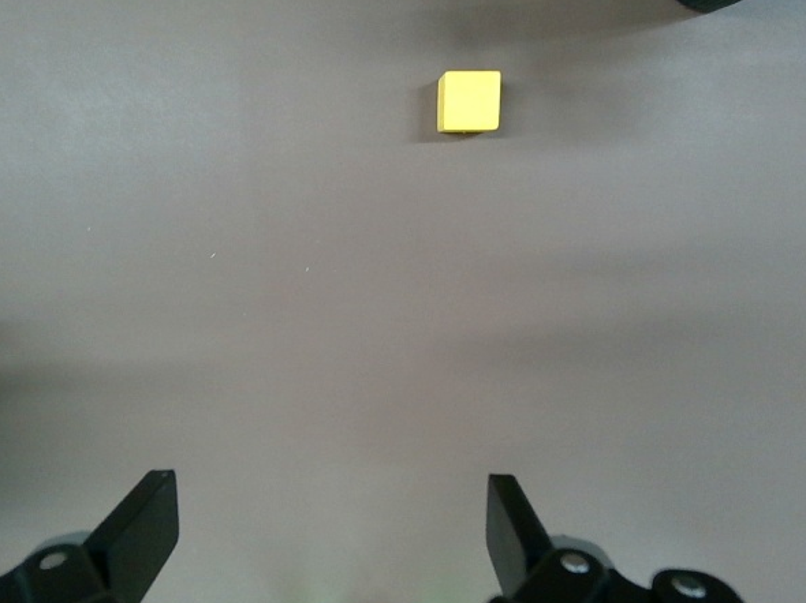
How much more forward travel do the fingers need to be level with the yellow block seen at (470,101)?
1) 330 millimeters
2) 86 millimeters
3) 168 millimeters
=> 1)
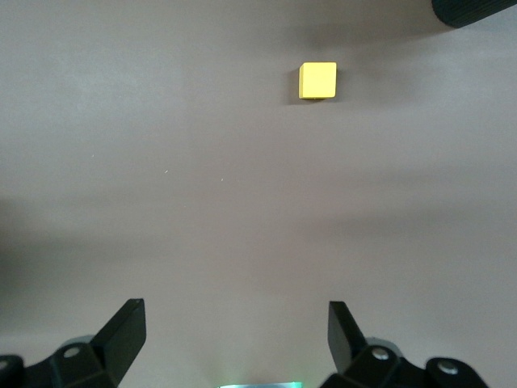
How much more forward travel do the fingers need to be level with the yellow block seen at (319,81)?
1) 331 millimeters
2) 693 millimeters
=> 1)
